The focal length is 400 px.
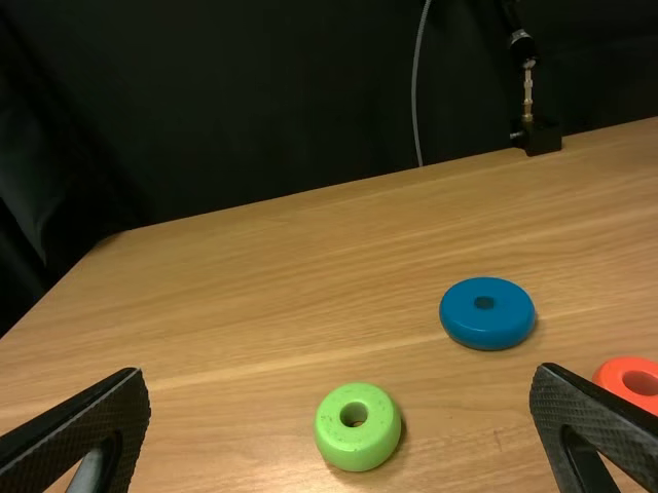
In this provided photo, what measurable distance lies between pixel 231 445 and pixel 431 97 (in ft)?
1.895

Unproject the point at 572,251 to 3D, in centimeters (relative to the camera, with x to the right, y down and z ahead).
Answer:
(21.2, 0.6, 35.4)

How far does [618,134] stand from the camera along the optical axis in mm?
549

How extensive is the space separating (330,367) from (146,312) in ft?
0.746

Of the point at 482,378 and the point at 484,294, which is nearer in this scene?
the point at 482,378

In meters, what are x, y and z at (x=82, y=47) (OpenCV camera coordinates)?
(-0.374, -0.295, 0.595)

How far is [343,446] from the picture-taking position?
220 mm

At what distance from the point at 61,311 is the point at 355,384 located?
15.24 inches

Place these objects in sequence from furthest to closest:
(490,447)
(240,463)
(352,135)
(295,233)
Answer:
1. (352,135)
2. (295,233)
3. (240,463)
4. (490,447)

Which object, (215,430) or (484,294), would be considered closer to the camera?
(215,430)

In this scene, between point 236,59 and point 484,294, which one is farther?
point 236,59

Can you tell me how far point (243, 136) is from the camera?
66.9 cm

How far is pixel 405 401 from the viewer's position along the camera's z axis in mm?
259

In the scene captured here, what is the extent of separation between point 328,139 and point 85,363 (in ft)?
1.558

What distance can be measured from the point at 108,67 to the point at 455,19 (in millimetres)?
529

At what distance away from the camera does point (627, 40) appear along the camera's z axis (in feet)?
2.002

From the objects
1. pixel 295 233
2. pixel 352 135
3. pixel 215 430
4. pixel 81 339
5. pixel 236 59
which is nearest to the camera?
pixel 215 430

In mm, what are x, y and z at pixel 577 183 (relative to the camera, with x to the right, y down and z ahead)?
(280, -70, 456)

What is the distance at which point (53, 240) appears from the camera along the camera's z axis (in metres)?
0.545

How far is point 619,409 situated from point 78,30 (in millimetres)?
750

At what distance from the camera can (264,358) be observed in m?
0.322

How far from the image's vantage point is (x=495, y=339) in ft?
0.890

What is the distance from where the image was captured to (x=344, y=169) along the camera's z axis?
2.306 feet
